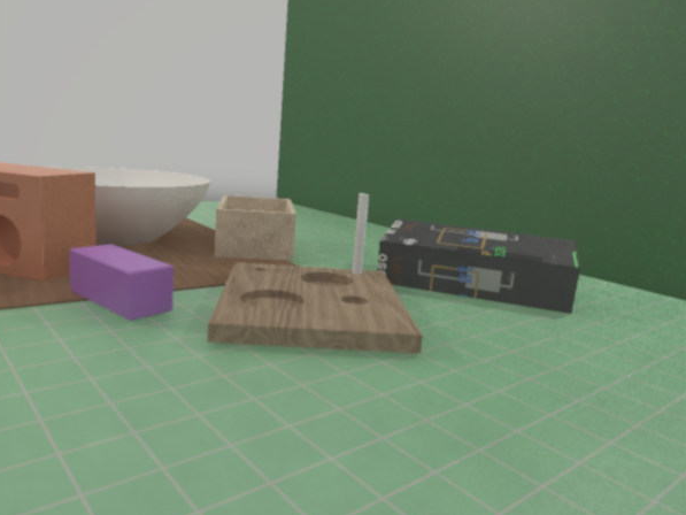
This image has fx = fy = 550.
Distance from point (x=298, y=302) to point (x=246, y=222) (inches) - 7 inches
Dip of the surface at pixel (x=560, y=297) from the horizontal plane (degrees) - 82 deg
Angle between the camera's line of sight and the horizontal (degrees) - 13 deg
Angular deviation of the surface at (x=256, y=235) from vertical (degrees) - 0 deg
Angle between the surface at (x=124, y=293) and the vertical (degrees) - 0 deg
